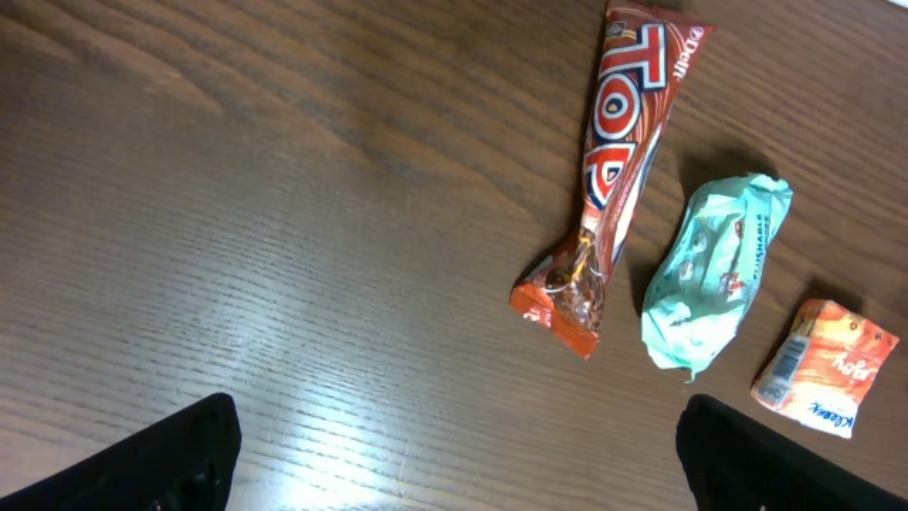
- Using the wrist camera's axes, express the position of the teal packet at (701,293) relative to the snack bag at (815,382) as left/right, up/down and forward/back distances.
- 3.5 inches to the left; 2.3 inches up; 1.3 inches back
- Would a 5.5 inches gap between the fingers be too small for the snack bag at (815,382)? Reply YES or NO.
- NO
